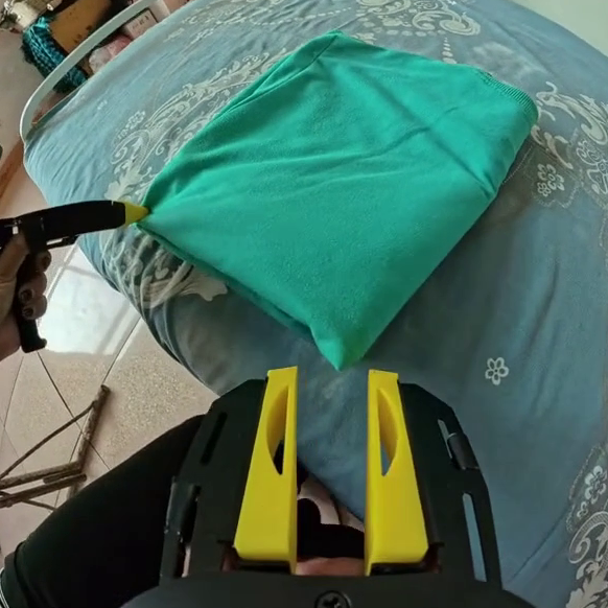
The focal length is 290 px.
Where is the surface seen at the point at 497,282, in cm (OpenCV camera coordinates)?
(18.1, -2.9, 24.3)

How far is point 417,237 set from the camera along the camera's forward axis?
239mm

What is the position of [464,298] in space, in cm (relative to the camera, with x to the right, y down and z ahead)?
(14.5, -1.1, 24.5)

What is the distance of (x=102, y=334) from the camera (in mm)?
1026

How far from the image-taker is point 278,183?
267 mm

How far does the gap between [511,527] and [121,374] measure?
117.3cm

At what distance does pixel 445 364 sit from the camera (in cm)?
23.2

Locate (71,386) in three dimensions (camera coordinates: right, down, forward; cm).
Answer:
(-99.2, 27.3, 99.4)

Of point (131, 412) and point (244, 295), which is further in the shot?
point (131, 412)

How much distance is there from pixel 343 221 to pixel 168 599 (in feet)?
0.839

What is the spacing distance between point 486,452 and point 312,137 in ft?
1.149

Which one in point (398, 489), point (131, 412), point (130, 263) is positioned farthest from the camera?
point (131, 412)

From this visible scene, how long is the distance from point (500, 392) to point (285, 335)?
203 millimetres

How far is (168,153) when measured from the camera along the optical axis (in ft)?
1.214

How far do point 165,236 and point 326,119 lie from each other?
209 mm

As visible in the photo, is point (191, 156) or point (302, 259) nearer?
point (302, 259)

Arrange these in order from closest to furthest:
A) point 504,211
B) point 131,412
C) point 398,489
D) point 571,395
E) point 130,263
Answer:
1. point 398,489
2. point 571,395
3. point 504,211
4. point 130,263
5. point 131,412

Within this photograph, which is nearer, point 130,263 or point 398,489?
point 398,489

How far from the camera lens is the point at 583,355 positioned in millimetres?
206

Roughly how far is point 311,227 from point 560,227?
27.1 centimetres

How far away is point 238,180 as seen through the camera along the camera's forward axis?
28.1 centimetres

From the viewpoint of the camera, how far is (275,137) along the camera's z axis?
30.0cm

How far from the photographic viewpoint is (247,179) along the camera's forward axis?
0.279m
